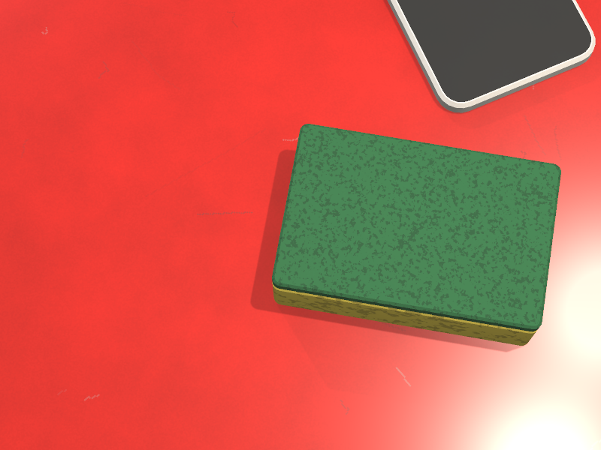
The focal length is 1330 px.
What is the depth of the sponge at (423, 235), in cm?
49.8
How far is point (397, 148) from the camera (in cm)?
51.0
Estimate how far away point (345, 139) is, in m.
0.512
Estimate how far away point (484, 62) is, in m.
0.547
